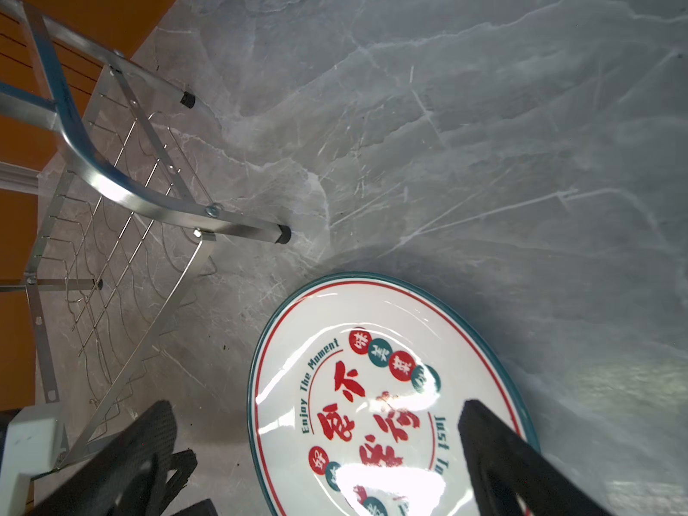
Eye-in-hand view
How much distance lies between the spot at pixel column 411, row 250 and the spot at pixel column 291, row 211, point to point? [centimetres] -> 11.4 cm
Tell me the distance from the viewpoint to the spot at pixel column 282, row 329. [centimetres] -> 23.0 cm
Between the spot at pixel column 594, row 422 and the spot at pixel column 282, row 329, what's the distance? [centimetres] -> 19.1 cm
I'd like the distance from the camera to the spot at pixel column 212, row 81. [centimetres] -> 32.7 cm
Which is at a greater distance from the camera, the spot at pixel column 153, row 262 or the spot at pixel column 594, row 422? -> the spot at pixel column 153, row 262
